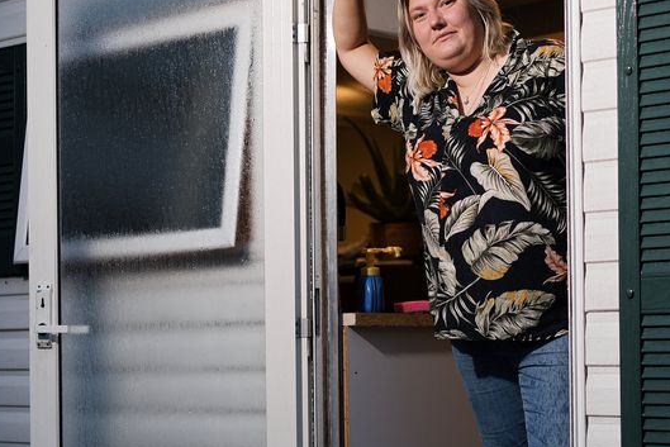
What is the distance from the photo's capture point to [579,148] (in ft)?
11.8

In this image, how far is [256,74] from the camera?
166 inches

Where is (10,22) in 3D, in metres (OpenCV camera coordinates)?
(-1.03, -0.64, 5.21)

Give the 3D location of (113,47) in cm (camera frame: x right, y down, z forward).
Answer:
(-60, -48, 443)

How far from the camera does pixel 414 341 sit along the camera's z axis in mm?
4662

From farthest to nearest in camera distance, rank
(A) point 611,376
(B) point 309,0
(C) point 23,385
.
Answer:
1. (C) point 23,385
2. (B) point 309,0
3. (A) point 611,376

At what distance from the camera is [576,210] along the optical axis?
359cm

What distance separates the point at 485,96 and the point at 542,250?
1.37 ft

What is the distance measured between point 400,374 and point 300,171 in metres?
0.79

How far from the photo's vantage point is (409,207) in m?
5.58

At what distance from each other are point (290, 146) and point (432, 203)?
0.40 metres

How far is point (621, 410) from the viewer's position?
3.45 m

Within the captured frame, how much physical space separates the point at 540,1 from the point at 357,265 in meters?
1.90

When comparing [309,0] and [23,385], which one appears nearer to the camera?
[309,0]

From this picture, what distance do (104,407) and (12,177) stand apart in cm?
103

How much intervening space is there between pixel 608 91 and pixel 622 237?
13.3 inches

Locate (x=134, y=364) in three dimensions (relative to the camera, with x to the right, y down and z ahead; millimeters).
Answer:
(-540, 384, 4371)

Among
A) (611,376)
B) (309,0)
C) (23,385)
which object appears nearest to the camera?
(611,376)

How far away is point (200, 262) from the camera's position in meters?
4.28

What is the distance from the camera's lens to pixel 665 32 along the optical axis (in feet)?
11.2

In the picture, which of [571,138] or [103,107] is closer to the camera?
[571,138]

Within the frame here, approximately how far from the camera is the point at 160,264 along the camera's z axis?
4.34 metres

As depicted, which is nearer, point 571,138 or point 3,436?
point 571,138
